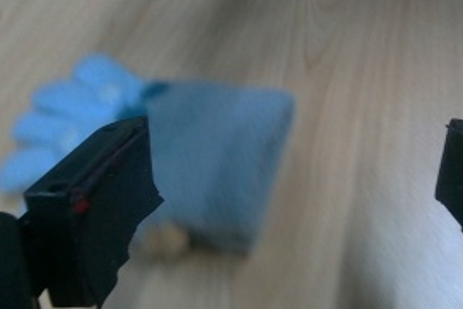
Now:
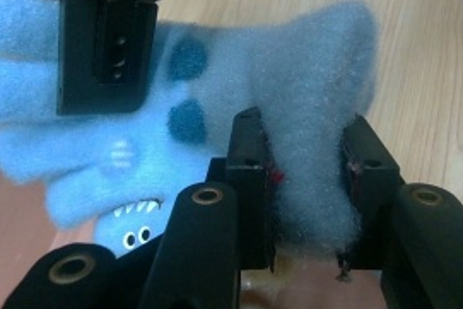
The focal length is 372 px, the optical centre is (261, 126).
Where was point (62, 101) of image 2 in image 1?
moved
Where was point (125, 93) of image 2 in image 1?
moved
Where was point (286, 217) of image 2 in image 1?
moved
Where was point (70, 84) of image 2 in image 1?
moved
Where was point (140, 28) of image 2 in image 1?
moved
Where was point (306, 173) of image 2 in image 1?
moved
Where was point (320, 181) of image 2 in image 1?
moved
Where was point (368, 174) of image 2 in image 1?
on the gripper
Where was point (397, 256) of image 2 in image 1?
on the gripper
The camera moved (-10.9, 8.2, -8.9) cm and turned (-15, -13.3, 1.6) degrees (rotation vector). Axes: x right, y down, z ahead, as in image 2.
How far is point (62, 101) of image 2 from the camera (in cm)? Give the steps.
Match in image 1: it moved, so can't triangulate
Estimated depth ≈ 10.3 cm
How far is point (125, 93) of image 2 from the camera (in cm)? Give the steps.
Match in image 1: it moved, so can't triangulate
Estimated depth ≈ 10.9 cm
